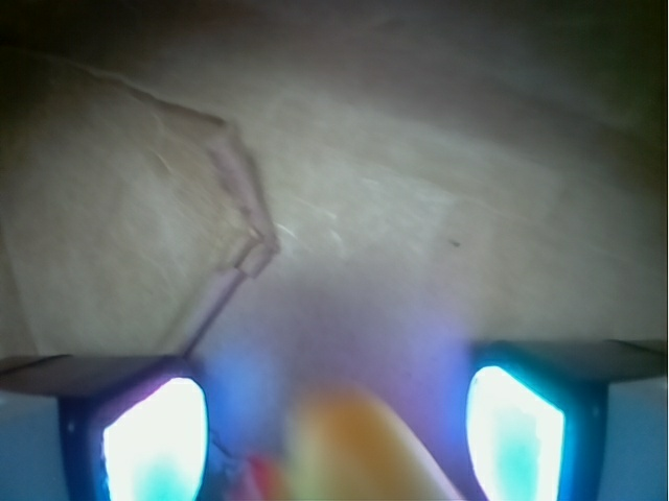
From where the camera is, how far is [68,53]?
88 millimetres

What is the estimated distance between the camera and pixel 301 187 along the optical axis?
0.084 meters

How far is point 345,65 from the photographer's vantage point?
8.3 centimetres

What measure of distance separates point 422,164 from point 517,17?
46mm

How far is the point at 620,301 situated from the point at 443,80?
0.066m

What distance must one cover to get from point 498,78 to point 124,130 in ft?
0.312

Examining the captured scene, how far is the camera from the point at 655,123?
76 millimetres

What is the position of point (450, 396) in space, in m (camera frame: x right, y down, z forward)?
(0.030, 0.032, 0.077)

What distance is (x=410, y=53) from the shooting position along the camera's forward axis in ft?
0.268

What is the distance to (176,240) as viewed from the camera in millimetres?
85

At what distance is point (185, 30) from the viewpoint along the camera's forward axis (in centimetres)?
8.6

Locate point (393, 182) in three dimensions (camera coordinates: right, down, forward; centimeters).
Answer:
(1.8, -1.7, 8.2)

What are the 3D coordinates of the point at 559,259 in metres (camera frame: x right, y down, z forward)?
(0.056, 0.001, 0.077)

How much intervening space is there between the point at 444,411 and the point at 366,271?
37mm

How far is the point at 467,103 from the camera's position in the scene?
80mm

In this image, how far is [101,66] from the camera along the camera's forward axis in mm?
87

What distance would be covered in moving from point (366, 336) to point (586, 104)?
0.256ft

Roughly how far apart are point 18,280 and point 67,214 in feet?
0.071
